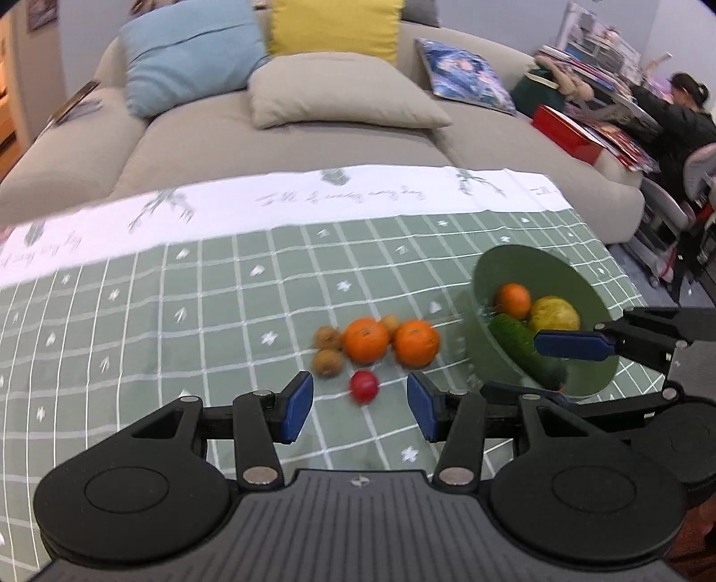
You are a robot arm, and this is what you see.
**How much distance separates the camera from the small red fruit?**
11.3 in

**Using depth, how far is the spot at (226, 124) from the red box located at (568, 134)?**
40.3 in

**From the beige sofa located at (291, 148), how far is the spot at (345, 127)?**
5.9 in

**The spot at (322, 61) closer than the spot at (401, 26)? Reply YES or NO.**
YES

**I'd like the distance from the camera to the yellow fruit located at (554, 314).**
12.8 in

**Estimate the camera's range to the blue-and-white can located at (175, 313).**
The camera can't see the blue-and-white can from here.

